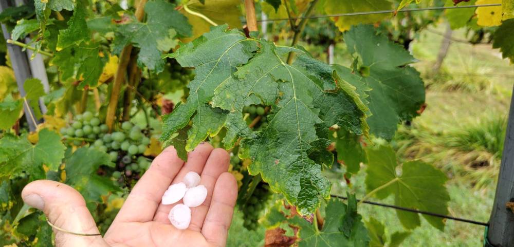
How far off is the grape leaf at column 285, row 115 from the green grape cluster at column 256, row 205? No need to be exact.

about 314 mm

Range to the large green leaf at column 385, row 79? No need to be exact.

about 705 mm

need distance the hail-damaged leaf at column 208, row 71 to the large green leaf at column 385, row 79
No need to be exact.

about 285 mm

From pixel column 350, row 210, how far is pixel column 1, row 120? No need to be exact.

about 506 mm

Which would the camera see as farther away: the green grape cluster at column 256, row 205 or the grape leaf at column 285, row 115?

the green grape cluster

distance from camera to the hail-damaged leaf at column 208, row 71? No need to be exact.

about 523 mm

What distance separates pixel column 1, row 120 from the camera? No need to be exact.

about 759 mm

